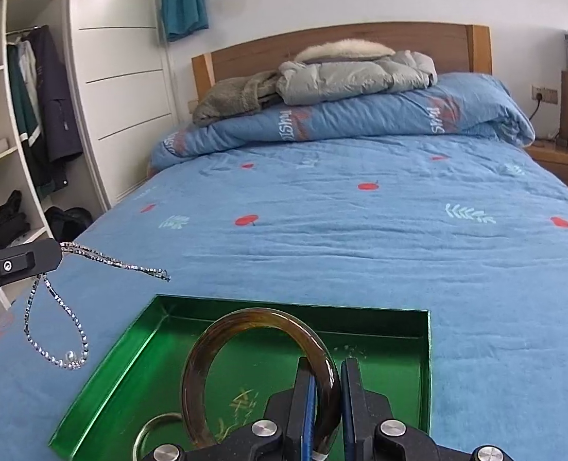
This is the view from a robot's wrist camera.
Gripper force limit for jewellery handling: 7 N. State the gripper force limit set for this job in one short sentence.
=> The gripper force limit is 7 N.
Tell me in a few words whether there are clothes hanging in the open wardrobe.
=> Yes, on the left.
Pixel [560, 142] — depth?
=> ~1.136 meters
depth check: pixel [435, 210] beyond pixel [240, 405]?
=> Yes
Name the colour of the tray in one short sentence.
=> The tray is green.
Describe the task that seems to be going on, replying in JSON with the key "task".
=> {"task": "handling jewellery with grippers over a tray on a bed"}
Depth to pixel [435, 348], please.
=> ~0.242 meters
